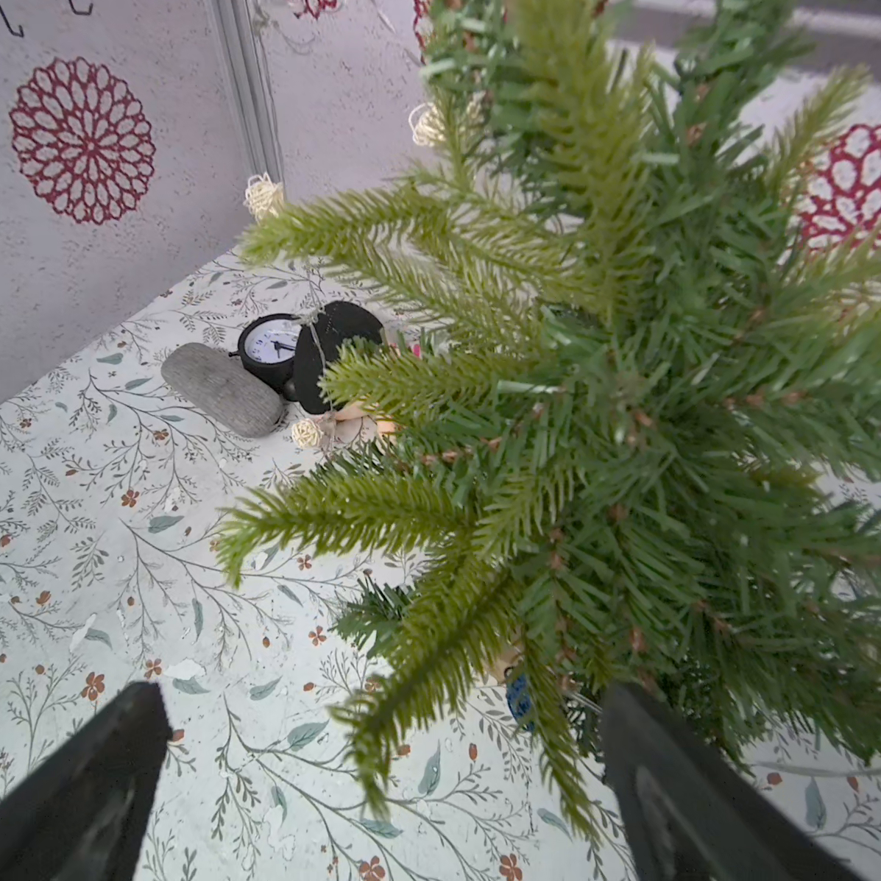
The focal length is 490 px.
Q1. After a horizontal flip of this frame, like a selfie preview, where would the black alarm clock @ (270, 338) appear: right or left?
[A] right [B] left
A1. A

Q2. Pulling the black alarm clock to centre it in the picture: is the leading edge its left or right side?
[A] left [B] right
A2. B

